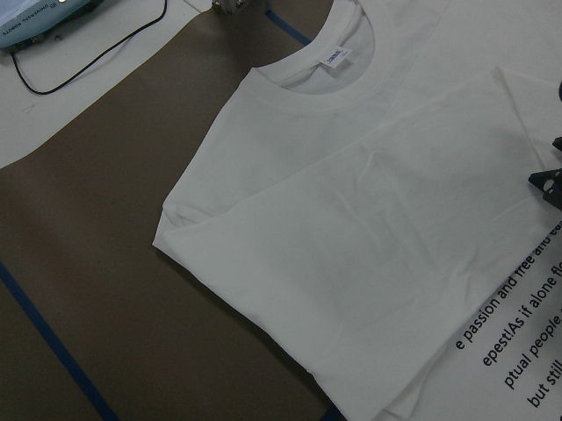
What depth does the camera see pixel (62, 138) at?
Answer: 44.6 centimetres
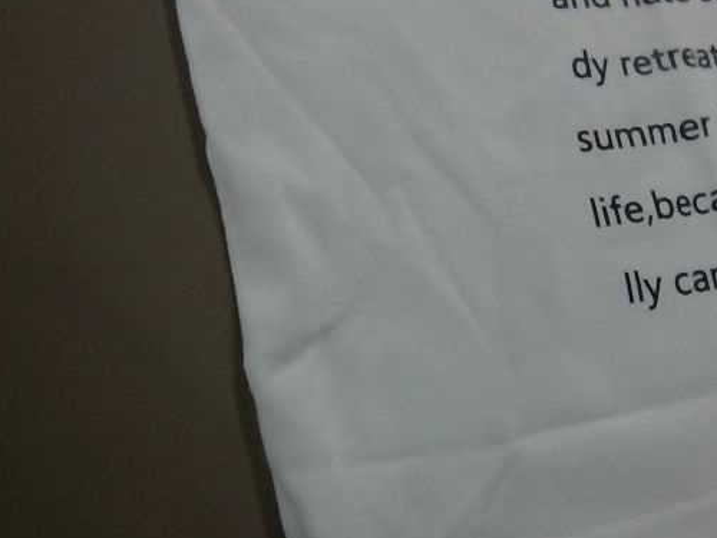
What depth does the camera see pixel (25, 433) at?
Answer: 14.6 centimetres
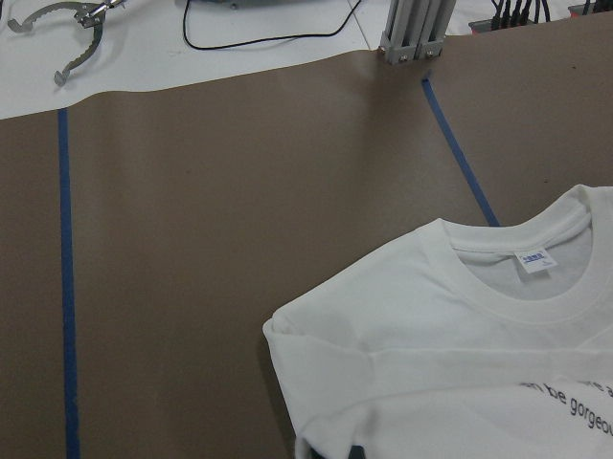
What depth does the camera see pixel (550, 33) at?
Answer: 55.1 centimetres
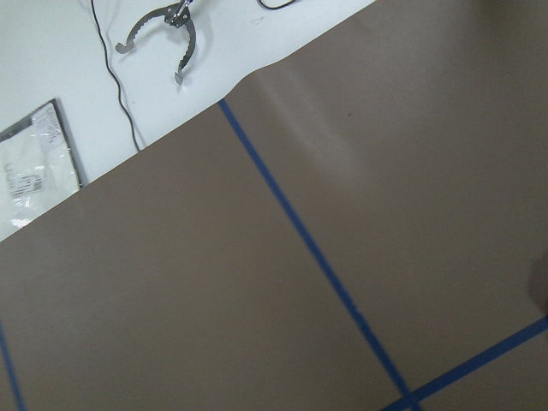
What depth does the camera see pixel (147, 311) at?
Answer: 45.9 centimetres
